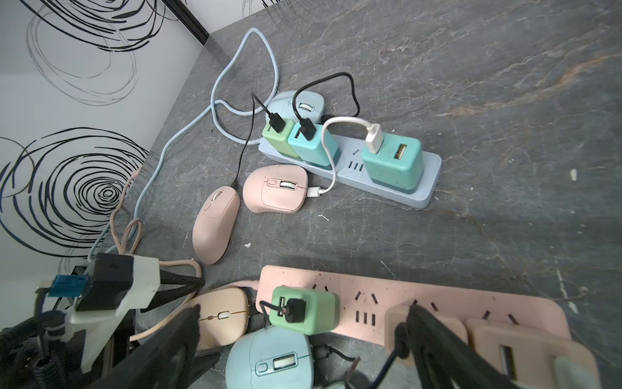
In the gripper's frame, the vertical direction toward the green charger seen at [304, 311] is down.
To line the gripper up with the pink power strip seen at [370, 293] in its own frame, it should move 5.3 cm to the right and 6.1 cm down.
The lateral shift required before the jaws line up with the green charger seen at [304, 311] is 0.1 cm to the left.
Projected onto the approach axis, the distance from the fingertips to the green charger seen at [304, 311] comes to 3.8 cm.
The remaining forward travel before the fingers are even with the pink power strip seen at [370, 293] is 6.4 cm.
